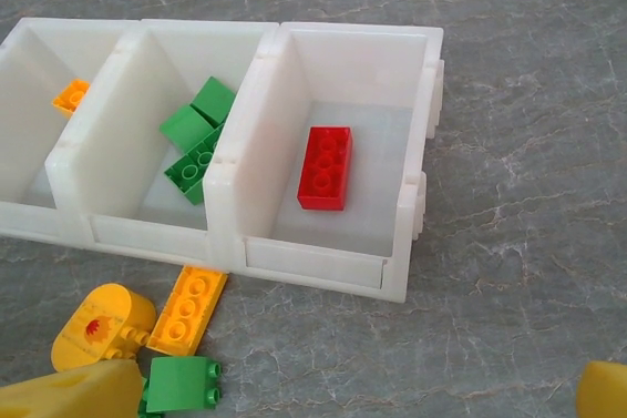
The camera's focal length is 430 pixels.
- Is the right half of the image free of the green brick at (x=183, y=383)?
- yes
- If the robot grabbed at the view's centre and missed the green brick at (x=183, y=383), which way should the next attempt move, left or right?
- left
